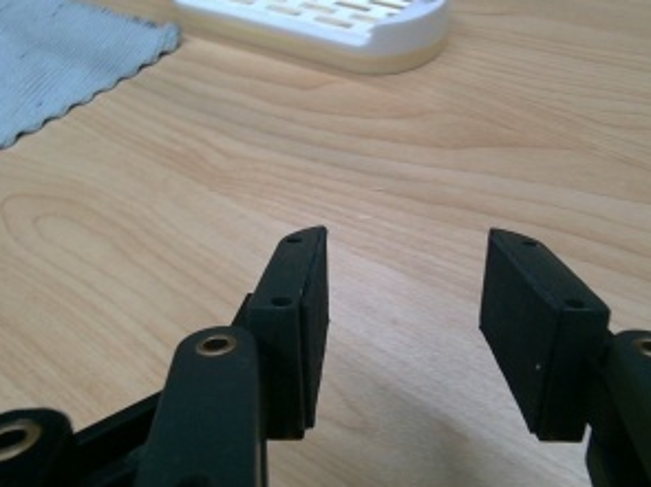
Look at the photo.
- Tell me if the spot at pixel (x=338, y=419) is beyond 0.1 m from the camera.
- Yes.
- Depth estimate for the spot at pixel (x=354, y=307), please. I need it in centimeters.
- About 15.1 cm.
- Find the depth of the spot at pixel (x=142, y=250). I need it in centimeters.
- The camera is 17.7 cm from the spot at pixel (x=142, y=250).
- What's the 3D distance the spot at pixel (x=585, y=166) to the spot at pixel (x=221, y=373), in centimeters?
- Best guess: 16.5 cm.
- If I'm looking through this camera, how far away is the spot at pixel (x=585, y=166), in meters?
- It's 0.175 m away.
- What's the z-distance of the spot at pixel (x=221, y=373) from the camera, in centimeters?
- Somewhere near 6.6 cm.
